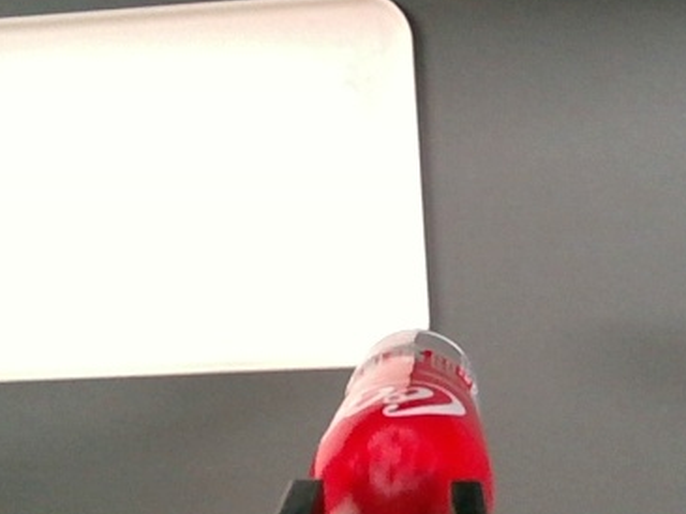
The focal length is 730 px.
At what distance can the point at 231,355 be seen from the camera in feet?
1.84

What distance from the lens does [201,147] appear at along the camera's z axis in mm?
543

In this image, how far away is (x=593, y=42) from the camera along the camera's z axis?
49.3cm

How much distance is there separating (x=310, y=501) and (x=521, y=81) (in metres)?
0.42

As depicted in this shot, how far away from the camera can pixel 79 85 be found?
54.9 centimetres

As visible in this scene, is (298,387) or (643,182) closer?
(643,182)

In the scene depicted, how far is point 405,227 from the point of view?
1.732ft

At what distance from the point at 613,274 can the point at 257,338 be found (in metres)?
0.27

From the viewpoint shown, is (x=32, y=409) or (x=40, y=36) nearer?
(x=40, y=36)

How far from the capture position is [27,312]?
58.1 centimetres

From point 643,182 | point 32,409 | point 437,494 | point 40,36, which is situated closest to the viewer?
point 437,494

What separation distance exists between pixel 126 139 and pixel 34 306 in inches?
5.88

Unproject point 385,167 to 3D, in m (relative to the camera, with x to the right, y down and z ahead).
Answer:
(0.031, -0.064, 0.524)

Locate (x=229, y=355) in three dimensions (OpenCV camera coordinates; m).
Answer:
(-0.085, 0.075, 0.562)

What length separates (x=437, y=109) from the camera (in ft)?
1.69

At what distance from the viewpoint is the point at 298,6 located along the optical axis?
51.8cm

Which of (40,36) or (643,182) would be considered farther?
(40,36)

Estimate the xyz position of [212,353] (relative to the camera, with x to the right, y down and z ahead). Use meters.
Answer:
(-0.098, 0.074, 0.564)

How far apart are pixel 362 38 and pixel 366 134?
0.218ft

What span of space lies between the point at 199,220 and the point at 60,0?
18.3 cm

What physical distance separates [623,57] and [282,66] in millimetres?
242

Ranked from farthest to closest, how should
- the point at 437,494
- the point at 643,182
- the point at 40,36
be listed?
the point at 40,36 > the point at 643,182 > the point at 437,494

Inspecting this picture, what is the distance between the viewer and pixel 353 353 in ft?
1.79
